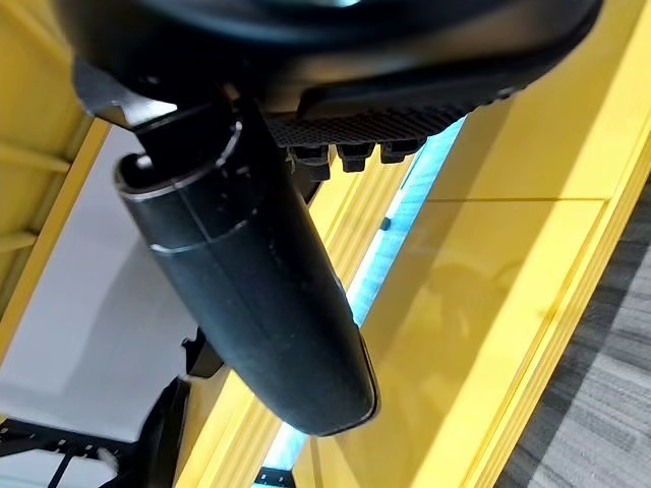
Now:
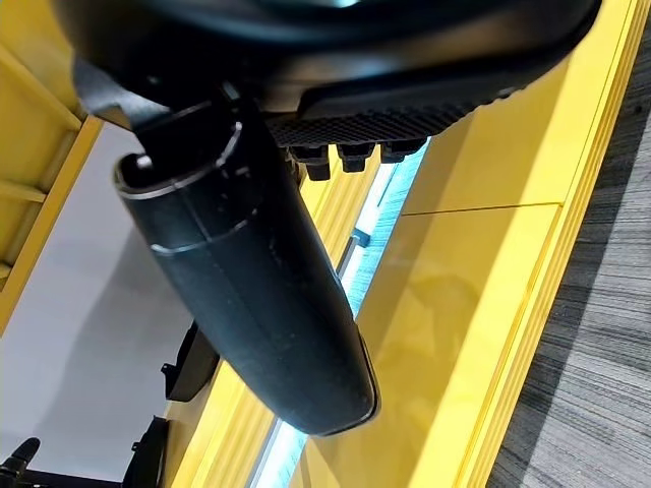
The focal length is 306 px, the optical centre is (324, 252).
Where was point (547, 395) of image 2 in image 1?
[567, 397]
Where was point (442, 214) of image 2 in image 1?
[473, 202]
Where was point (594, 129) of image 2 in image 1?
[649, 120]
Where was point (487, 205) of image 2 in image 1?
[524, 196]
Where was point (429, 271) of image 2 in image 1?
[454, 262]
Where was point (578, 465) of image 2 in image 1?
[592, 468]
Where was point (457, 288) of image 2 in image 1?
[483, 282]
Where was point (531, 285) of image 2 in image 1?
[567, 285]
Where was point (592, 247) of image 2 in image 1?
[632, 247]
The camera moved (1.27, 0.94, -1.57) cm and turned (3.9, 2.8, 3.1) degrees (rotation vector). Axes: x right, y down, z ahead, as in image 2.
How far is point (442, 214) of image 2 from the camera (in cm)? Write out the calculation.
In image 1: (473, 202)
Lens distortion: small
Without the rotation = (473, 202) rotated by (-3.9, -2.8, -3.1) degrees = (451, 217)
Disparity in x = 451 - 442 = 9 px, too small to triangulate
Depth ≈ 71.6 cm
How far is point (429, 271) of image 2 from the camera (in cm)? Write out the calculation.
In image 1: (454, 262)
Lens distortion: small
Without the rotation = (454, 262) rotated by (-3.9, -2.8, -3.1) degrees = (438, 276)
Disparity in x = 438 - 429 = 9 px, too small to triangulate
Depth ≈ 66.4 cm
